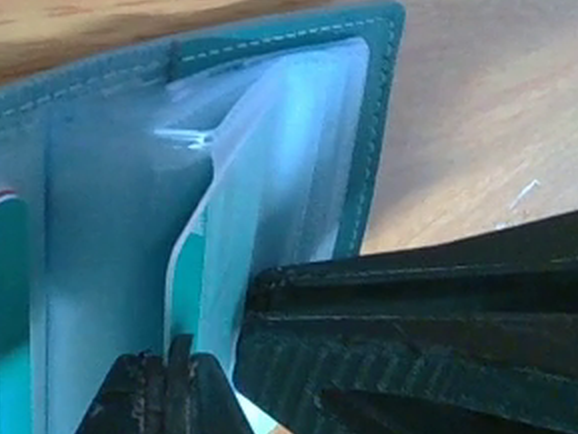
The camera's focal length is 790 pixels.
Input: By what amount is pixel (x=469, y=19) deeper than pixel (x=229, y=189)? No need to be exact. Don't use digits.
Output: nine centimetres
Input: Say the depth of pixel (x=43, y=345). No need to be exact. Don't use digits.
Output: eleven centimetres
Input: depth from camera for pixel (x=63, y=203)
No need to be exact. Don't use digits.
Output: ten centimetres
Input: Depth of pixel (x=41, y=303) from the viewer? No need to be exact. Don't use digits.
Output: ten centimetres
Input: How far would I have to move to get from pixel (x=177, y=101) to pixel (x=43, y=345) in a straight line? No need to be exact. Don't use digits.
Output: four centimetres
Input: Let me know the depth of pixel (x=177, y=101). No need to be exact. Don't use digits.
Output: eleven centimetres
